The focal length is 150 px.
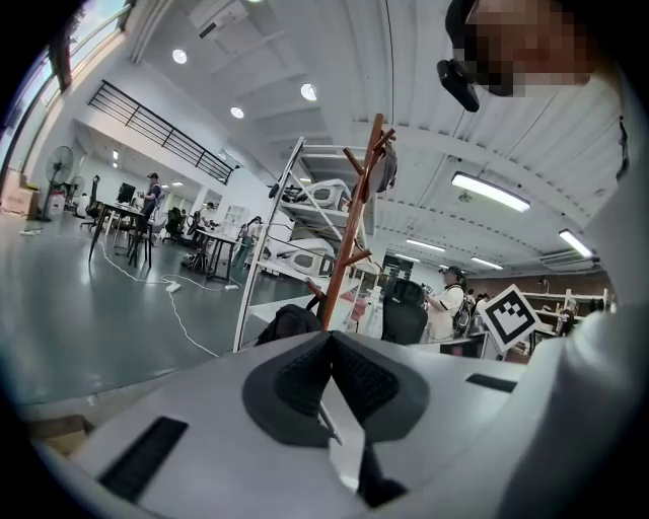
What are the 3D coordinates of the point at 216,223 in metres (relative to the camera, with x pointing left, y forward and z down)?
(3.774, 4.492, -1.167)

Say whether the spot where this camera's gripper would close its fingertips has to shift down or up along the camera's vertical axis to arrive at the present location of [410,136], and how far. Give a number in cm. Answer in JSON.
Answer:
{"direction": "up", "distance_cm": 143.0}

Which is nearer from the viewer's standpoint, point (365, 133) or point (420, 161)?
point (365, 133)

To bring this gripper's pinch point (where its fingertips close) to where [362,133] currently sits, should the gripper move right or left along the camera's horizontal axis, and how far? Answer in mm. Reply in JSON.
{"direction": "right", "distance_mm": 420}

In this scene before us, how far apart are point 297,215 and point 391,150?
0.904 meters

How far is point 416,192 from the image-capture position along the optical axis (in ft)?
8.204

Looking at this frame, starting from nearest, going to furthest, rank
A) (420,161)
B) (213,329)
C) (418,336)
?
(418,336), (213,329), (420,161)

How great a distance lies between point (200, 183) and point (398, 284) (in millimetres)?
6607

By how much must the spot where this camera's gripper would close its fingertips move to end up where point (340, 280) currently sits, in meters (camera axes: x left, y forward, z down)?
(-0.029, 0.301, 0.009)

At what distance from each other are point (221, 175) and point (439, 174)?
6.953 m

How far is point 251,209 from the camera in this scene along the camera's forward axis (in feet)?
15.489

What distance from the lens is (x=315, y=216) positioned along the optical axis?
42.21 inches

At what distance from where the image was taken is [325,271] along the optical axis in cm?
106.1

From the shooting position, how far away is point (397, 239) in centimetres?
462.2

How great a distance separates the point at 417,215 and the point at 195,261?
4.584m

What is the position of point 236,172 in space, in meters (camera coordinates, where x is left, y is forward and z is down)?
(3.509, 4.990, -3.311)

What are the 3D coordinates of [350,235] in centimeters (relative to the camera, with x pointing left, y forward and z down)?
(-6.5, 41.6, -6.1)

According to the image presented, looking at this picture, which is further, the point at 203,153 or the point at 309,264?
the point at 203,153

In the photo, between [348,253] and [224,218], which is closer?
[348,253]

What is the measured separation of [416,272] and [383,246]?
5.730 ft

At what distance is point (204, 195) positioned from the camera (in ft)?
14.788

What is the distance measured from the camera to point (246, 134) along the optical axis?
14.435ft

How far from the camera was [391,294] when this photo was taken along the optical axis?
1.126 meters

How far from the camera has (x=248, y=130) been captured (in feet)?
13.835

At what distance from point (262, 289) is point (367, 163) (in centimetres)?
310.0

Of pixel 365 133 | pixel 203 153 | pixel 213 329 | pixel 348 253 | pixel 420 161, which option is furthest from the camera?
pixel 203 153

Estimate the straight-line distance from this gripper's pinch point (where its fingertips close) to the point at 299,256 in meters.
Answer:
0.840
